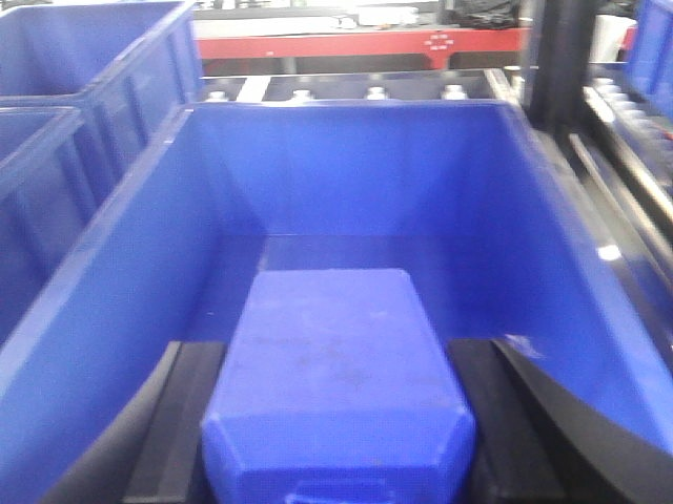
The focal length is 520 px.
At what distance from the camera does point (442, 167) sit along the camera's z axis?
57.5 cm

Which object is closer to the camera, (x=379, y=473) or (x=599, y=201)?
(x=379, y=473)

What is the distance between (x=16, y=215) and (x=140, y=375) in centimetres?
18.5

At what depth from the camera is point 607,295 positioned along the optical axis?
0.307 meters

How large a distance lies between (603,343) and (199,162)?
43.2 centimetres

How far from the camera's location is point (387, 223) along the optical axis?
61.7 centimetres

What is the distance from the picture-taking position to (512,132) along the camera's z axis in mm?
487

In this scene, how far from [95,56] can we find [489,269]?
2.743 ft

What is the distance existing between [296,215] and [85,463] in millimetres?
544

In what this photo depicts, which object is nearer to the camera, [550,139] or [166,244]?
[166,244]

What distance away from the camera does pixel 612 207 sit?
0.692 metres

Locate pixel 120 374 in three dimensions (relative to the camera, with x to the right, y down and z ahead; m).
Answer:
(-0.162, 0.106, 0.397)

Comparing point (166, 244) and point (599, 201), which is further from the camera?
point (599, 201)

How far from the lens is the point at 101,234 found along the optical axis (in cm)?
38.4

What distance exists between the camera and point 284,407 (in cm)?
8.1

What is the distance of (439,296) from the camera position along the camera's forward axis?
1.790 feet

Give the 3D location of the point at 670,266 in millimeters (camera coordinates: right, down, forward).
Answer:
(373, 35, 586)
